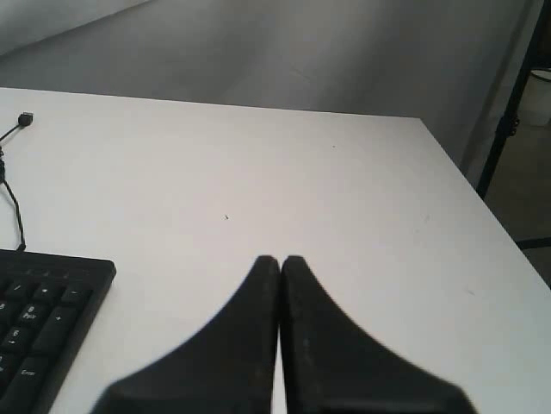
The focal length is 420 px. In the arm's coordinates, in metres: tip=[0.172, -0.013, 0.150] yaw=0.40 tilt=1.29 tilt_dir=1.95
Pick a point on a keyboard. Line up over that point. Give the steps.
Keyboard: pixel (43, 323)
Where the gripper would land: below the picture
Error right in the picture ≈ -0.141 m
Error up in the picture ≈ 0.100 m
Picture right, in the arm's axes = (cos(yaw), sin(yaw)) = (cos(0.40), sin(0.40)) = (0.921, 0.389)
Picture up, in the arm's axes = (-sin(yaw), cos(yaw)) = (-0.389, 0.921)
Move = error right × picture right + error up × picture up = -0.141 × (0.921, 0.389) + 0.100 × (-0.389, 0.921) = (-0.169, 0.037) m
New position = tip + move = (0.172, -0.013) + (-0.169, 0.037) = (0.003, 0.024) m
Distance to move = √((-0.169)² + 0.037²) = 0.173 m
Lined up before the move (within 0.02 m)? 0.173 ≥ 0.02, so no
